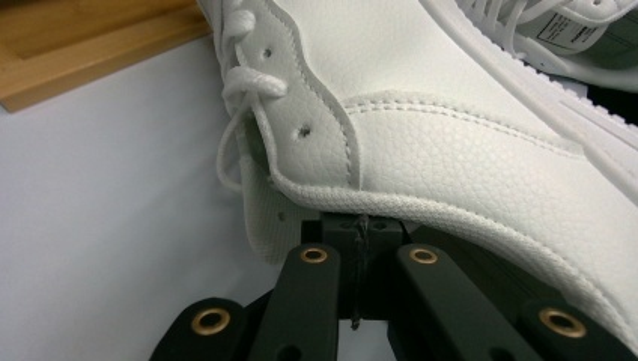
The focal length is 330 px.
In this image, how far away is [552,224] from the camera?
7.8cm

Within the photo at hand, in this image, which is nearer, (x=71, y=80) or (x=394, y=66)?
(x=394, y=66)

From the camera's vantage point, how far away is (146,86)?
0.18 meters

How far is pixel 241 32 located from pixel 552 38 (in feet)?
0.90

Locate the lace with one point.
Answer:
(240, 97)

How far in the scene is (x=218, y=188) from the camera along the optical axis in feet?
0.50

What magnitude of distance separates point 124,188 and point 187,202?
0.03 metres

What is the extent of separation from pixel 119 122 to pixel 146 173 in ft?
0.12

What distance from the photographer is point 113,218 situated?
13.4 centimetres

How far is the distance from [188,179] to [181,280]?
0.158 feet

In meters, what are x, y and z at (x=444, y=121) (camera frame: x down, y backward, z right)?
(-0.015, -0.083, 0.032)

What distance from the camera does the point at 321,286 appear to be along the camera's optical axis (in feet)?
0.20

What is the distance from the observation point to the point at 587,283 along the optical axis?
0.241 ft

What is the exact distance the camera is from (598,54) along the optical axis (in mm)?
309

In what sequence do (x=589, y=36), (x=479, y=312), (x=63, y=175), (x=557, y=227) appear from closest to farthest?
(x=479, y=312)
(x=557, y=227)
(x=63, y=175)
(x=589, y=36)

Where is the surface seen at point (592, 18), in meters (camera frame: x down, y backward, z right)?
(-0.118, -0.237, 0.201)

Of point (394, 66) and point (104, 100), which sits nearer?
point (394, 66)

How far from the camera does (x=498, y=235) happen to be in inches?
3.02
